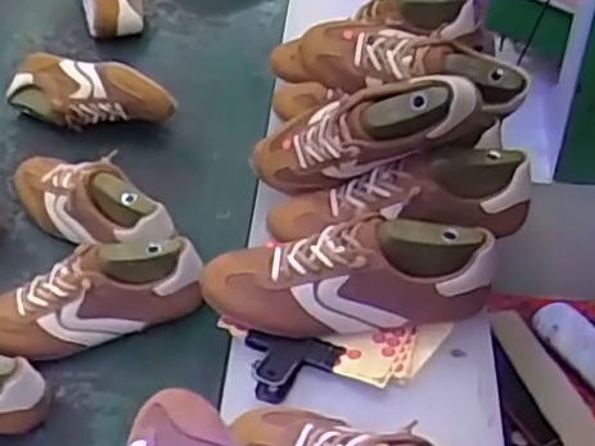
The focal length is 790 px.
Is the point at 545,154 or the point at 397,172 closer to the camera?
the point at 397,172

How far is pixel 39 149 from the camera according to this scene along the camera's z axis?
1.100 m

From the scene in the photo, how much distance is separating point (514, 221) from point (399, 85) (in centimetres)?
18.4

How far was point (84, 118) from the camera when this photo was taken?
42.20 inches

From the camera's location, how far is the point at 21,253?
3.165ft

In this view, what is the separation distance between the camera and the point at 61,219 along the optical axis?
93.2 cm

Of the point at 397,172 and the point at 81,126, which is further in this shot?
the point at 81,126

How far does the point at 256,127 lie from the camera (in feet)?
3.602

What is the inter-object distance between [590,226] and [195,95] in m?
0.555

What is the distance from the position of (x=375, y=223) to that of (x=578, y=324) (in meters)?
0.470

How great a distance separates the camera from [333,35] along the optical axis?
853 mm

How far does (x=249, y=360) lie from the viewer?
2.441 ft

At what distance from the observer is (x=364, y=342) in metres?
0.744

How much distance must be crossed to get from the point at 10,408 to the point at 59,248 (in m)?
0.251

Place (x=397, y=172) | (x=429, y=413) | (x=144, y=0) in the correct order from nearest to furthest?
(x=429, y=413), (x=397, y=172), (x=144, y=0)

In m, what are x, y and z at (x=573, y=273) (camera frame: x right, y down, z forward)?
(0.371, 0.067, 1.058)

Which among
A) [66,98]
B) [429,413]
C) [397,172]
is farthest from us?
[66,98]

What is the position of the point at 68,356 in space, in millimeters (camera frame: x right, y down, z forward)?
(-238, 139, 823)

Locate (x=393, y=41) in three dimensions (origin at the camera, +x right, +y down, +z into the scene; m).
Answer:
(0.102, -0.192, 0.835)

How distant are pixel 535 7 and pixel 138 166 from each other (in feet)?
1.920

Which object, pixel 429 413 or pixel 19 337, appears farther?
pixel 19 337

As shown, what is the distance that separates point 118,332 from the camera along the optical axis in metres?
0.829

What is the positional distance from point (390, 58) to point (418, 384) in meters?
0.338
